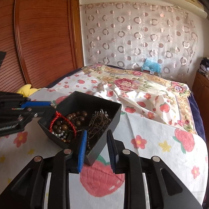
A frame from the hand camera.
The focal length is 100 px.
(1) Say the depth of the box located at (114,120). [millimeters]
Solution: Estimated at 179 millimeters.
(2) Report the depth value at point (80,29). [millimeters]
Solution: 1648 millimeters.
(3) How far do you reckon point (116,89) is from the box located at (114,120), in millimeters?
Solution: I get 681 millimeters.
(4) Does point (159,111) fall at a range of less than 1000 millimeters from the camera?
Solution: yes
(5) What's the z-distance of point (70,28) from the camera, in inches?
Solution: Depth: 35.3 inches.
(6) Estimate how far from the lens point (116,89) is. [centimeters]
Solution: Point (116,89) sits about 83.7 centimeters away.
